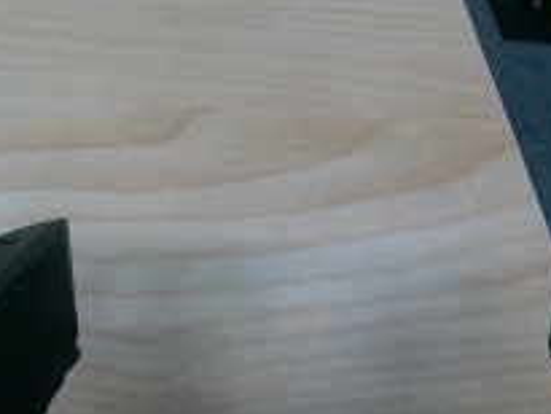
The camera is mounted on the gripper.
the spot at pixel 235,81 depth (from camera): 168 mm
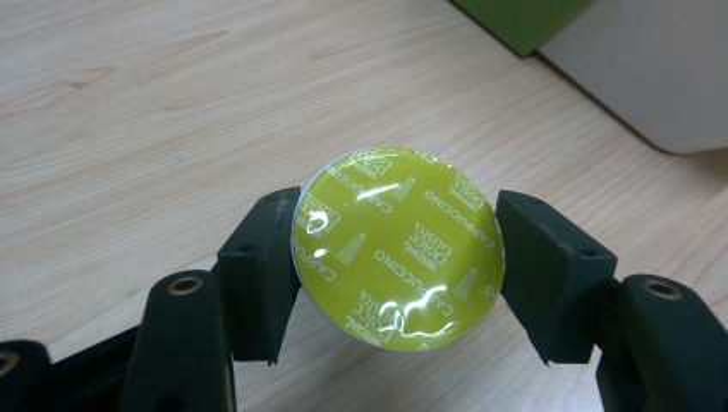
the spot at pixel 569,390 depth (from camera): 137 mm
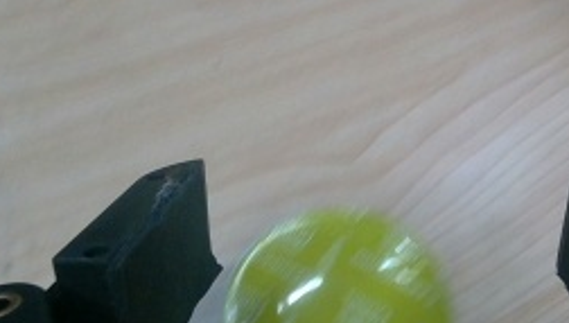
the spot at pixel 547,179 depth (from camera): 162 mm
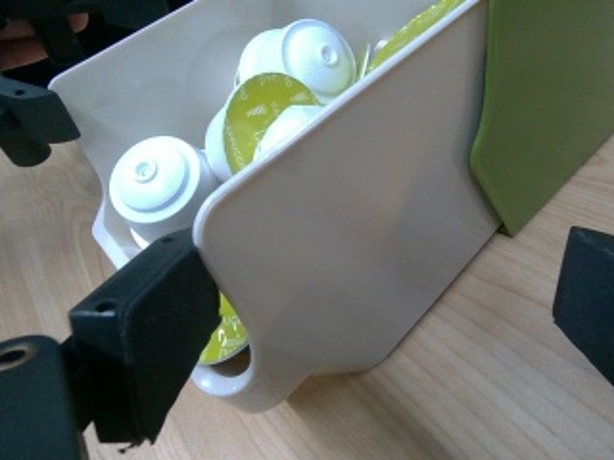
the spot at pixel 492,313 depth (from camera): 167 mm
